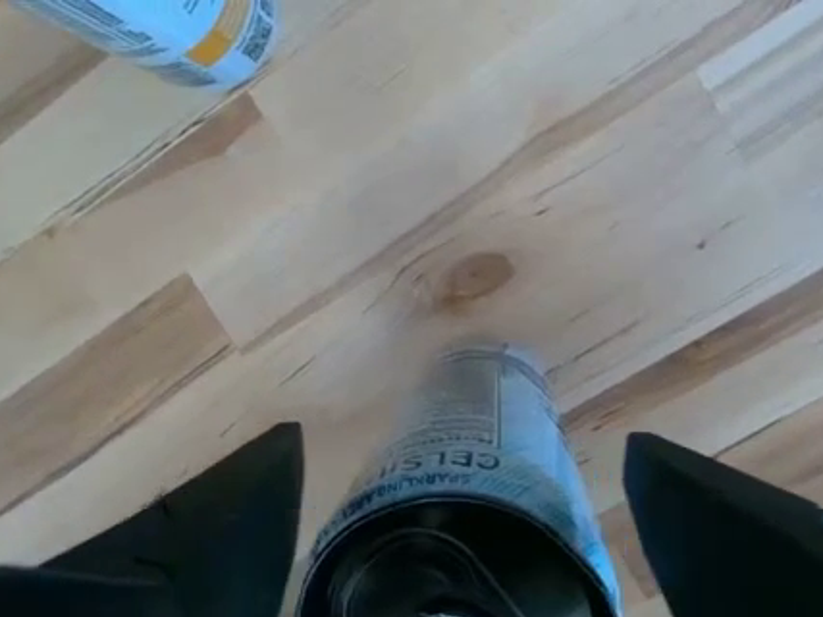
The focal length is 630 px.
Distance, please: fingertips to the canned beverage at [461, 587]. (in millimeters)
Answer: 24 mm, roughly.
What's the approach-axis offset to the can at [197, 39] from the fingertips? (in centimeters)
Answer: I'd say 12.3 cm.
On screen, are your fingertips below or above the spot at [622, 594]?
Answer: In the 2D image, the fingertips are above the spot at [622, 594].
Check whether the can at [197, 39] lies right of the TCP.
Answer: nope
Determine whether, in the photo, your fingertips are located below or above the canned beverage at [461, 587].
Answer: The fingertips appear above the canned beverage at [461, 587] in the photo.
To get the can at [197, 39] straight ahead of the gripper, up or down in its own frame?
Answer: Shift up.
